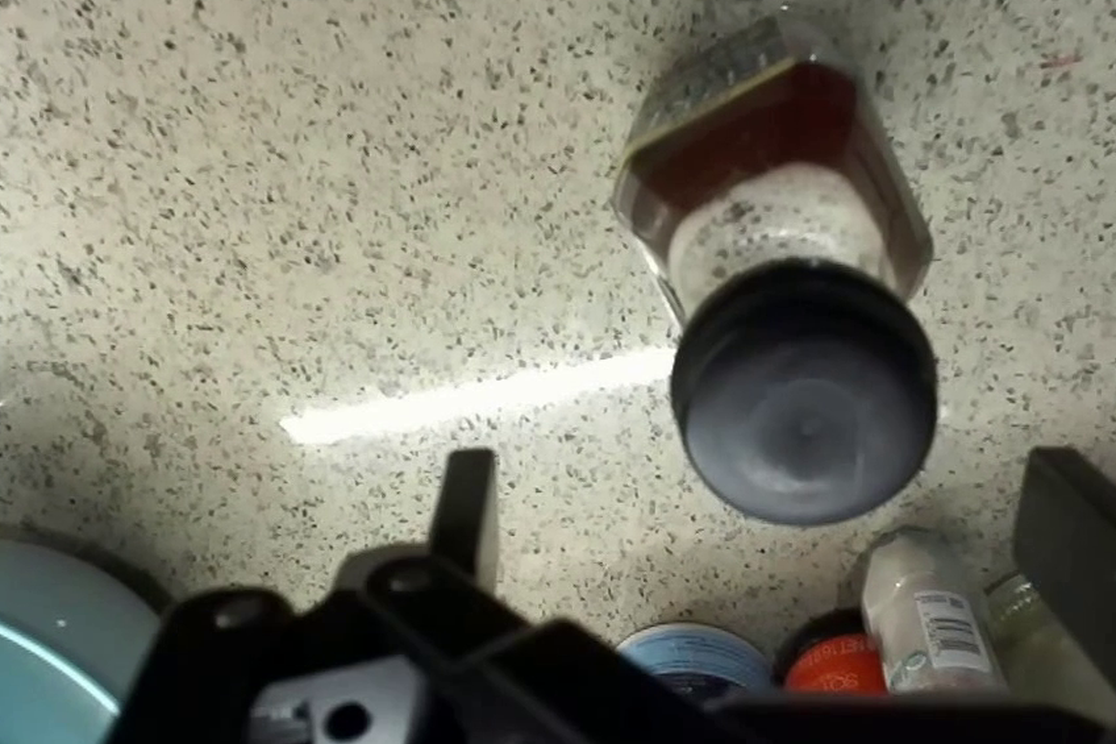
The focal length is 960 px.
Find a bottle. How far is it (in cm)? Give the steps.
Location: (920, 603)
Edge pixels: (871, 632), (979, 601)
Apparent span = √((979 − 871)² + (632 − 601)²) = 112 px
Real span ≈ 4.1 cm
Depth = focal length × real span ÷ apparent span = 960 × 4.1 ÷ 112 = 35.1 cm
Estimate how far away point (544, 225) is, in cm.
36.0
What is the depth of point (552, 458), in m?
0.406
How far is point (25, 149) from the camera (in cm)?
37.0
